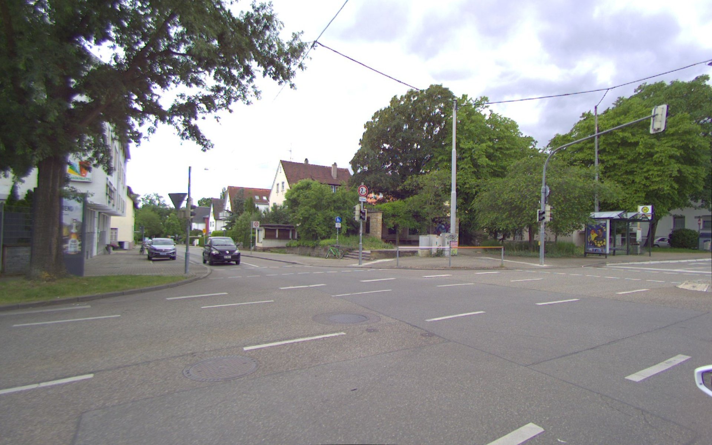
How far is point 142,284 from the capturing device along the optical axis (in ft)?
32.5

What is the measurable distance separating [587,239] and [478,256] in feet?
26.1

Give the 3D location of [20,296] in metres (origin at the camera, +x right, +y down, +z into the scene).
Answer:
(-7.20, 1.45, 7.77)

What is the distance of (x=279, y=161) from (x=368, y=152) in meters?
20.6

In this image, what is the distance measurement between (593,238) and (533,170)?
18.1ft

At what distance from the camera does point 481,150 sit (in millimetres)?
34997

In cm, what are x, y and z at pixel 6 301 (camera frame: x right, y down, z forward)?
(-700, 146, 726)

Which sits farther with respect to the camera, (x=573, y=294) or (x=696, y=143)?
(x=696, y=143)

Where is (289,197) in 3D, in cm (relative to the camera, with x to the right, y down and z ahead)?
(-719, -280, 3777)

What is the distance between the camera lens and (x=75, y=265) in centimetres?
1128

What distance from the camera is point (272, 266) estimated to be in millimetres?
17278

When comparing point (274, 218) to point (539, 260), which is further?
point (274, 218)

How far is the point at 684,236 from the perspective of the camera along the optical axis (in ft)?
112

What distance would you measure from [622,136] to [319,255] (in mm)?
25717

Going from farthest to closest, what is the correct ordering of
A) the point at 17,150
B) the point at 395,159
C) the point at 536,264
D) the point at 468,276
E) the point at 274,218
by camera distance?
the point at 274,218, the point at 395,159, the point at 536,264, the point at 468,276, the point at 17,150

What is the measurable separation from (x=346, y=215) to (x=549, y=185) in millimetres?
15865

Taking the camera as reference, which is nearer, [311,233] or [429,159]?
[311,233]

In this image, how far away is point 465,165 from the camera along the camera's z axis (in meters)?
33.7

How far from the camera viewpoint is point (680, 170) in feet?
90.9

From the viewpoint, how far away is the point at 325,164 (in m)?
55.3

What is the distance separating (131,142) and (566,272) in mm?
17972

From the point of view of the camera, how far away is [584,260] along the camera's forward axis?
19.0 m

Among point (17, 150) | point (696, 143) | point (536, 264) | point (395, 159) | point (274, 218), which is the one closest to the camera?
point (17, 150)
